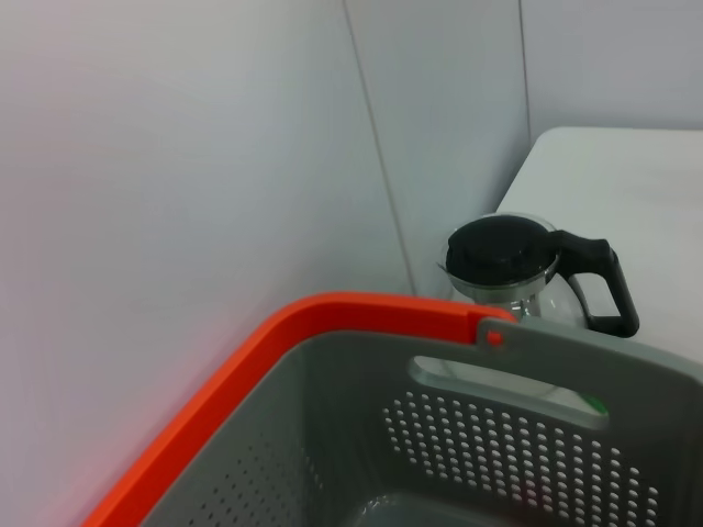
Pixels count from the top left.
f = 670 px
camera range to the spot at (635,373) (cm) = 30.8
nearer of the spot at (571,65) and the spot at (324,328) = spot at (324,328)
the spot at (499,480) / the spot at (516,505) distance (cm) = 2.4
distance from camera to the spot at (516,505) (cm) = 43.2
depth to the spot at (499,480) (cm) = 42.4
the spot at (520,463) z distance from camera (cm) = 40.4
